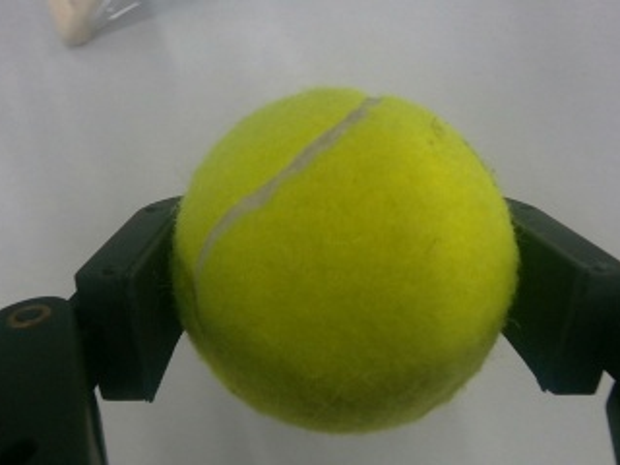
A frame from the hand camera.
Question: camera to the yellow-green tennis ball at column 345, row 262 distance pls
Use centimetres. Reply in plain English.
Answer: The distance between the lens and the yellow-green tennis ball at column 345, row 262 is 6.7 centimetres.

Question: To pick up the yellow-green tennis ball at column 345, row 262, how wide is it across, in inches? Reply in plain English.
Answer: The yellow-green tennis ball at column 345, row 262 has a width of 2.5 inches.

